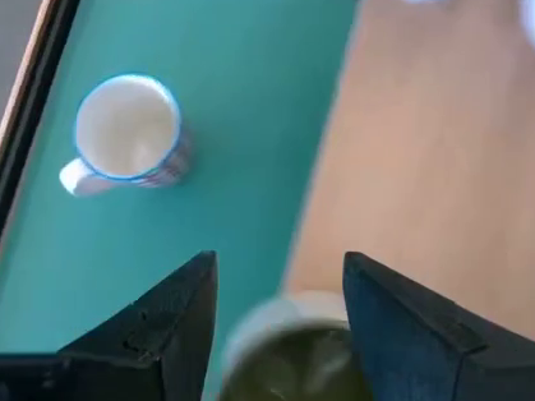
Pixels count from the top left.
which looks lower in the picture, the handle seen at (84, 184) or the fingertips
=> The fingertips
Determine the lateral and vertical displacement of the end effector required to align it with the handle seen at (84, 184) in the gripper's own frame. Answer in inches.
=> Left: 5.3 in, down: 1.8 in
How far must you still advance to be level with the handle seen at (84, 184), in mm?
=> 208 mm
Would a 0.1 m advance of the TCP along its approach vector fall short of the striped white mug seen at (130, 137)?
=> Yes
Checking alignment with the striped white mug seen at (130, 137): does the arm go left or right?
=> Left
